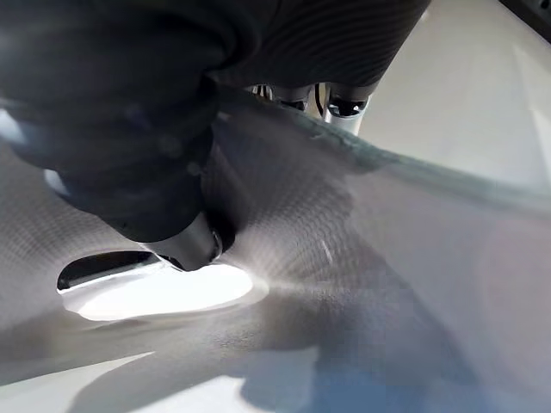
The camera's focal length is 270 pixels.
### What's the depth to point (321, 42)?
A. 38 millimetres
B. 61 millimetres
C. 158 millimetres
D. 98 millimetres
B.

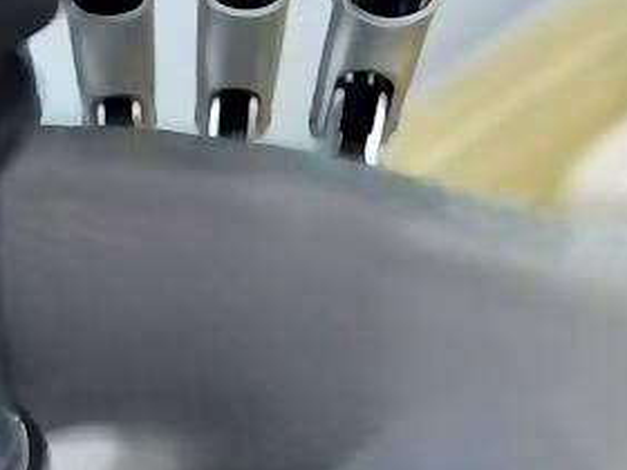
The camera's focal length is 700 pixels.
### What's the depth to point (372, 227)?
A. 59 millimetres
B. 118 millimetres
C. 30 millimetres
B.

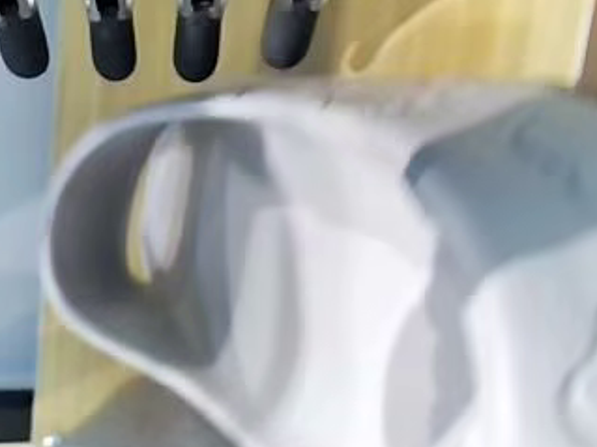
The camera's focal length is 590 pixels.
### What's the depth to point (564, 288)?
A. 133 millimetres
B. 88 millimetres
B.

